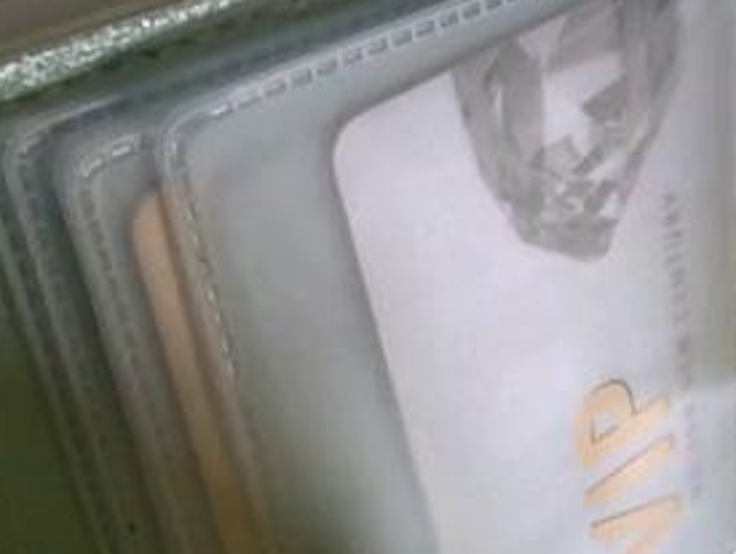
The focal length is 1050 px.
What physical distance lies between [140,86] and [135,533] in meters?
0.04

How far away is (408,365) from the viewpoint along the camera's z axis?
91mm

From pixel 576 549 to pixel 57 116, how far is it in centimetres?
7.3

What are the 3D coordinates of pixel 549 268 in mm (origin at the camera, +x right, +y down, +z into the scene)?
(17, -1, 98)

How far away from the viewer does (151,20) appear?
0.07 meters

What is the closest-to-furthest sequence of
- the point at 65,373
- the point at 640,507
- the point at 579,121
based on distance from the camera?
the point at 65,373, the point at 579,121, the point at 640,507

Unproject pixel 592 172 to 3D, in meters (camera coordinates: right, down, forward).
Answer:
(0.021, -0.010, 0.098)

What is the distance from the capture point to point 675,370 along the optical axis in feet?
0.38

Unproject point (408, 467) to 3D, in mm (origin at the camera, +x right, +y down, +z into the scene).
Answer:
(4, 17, 94)

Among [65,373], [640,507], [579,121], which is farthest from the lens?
[640,507]

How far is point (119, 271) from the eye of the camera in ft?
0.24

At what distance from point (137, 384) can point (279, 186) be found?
18 mm

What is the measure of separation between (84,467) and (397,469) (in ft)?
0.09

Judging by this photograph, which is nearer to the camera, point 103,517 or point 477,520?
point 103,517

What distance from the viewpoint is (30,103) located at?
6.9 centimetres

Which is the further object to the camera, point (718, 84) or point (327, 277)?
point (718, 84)

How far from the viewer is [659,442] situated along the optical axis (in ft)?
0.38

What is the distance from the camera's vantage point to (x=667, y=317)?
0.11m

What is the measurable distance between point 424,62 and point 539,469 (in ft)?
0.15

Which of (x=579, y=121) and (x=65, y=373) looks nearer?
(x=65, y=373)

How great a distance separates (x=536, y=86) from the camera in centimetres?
9.0

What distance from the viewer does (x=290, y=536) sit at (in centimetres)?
8.9
